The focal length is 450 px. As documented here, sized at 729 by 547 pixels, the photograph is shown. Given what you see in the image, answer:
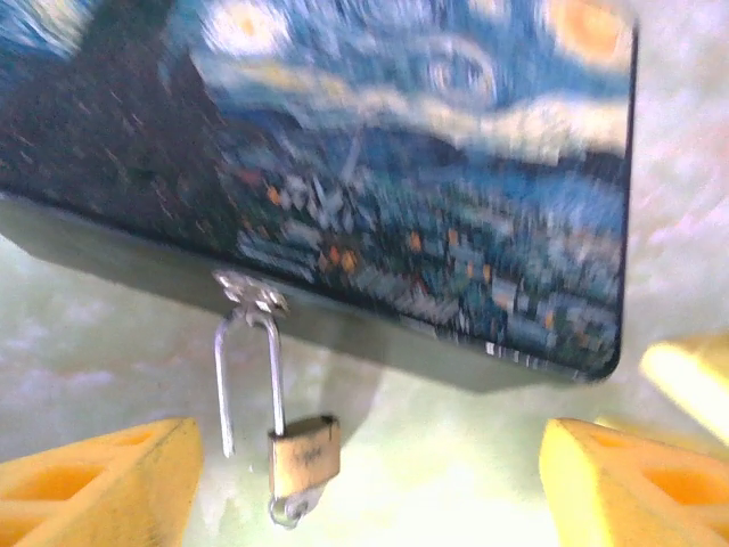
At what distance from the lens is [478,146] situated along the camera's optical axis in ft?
0.541

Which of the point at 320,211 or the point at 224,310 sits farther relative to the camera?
the point at 224,310

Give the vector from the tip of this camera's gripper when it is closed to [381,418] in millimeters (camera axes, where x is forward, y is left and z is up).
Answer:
(115, -7, -39)

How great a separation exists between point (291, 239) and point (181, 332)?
0.322 feet

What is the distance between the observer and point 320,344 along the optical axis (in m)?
0.213

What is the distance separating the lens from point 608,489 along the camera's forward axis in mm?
70

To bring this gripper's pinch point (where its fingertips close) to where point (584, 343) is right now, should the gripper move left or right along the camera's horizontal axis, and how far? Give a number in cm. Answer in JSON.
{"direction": "right", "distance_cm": 7.1}

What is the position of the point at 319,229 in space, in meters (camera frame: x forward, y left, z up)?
(0.143, 0.014, 0.014)

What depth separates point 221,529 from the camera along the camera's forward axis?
0.184 meters

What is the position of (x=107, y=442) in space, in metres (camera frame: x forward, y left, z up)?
(0.076, 0.044, -0.029)

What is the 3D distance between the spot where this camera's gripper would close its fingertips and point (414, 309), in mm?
50

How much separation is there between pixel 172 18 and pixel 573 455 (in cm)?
18.1

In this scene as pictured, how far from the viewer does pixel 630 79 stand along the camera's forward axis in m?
0.191

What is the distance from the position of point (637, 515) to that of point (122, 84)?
17.4 centimetres

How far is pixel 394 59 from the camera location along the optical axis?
0.171m

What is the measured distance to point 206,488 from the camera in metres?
0.188

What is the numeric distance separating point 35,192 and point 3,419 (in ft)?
0.368

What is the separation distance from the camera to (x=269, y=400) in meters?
0.204

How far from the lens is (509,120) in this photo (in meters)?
0.171

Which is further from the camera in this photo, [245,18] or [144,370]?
[144,370]

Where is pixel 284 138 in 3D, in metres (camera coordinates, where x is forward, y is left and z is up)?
(0.151, 0.027, 0.045)

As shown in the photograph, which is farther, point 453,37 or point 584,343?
point 453,37

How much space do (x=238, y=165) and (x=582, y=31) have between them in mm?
162

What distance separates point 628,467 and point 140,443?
0.262 ft

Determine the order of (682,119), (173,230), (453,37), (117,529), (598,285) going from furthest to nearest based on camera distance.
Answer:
(682,119) > (453,37) > (598,285) > (173,230) > (117,529)

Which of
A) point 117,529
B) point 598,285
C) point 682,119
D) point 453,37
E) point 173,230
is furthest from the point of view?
point 682,119

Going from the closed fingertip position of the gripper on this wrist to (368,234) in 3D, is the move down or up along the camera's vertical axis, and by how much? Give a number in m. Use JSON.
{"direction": "up", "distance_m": 0.042}
